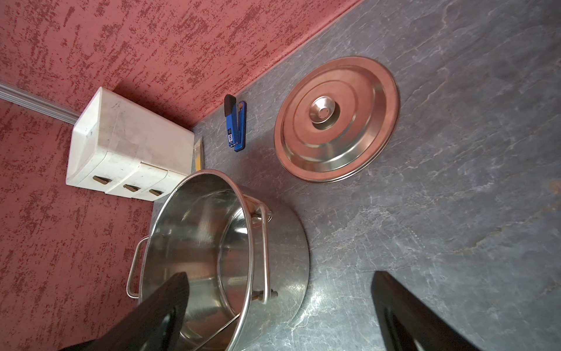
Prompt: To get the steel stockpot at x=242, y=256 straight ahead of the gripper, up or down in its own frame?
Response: Down.

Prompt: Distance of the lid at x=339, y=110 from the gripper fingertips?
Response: Around 351 mm.

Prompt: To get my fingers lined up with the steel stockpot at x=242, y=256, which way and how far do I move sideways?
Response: Left: 79 mm.

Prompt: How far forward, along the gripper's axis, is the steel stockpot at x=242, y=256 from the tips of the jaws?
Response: Around 250 mm.

